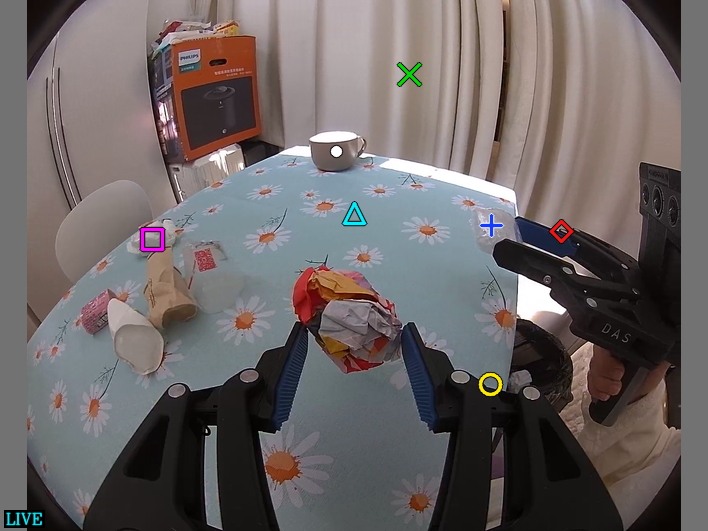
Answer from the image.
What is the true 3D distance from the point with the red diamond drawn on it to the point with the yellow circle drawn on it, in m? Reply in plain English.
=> They're about 0.134 metres apart.
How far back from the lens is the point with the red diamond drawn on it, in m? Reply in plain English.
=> Close to 0.148 metres.
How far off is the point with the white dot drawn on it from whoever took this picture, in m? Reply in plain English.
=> Approximately 0.453 metres.
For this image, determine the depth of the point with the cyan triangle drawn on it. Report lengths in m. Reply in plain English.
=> The depth is 0.355 metres.
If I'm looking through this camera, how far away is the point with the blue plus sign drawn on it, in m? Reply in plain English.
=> It's about 0.146 metres away.
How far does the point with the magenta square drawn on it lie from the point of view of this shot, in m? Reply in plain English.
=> 0.275 metres, roughly.
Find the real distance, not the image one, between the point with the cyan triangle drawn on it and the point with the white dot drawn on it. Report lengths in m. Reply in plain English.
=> About 0.179 metres apart.
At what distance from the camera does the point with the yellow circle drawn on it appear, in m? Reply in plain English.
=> It's 0.161 metres away.
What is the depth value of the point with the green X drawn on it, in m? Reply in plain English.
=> The camera is 0.643 metres from the point with the green X drawn on it.
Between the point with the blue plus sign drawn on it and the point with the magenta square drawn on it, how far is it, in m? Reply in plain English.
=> My estimate is 0.400 metres.
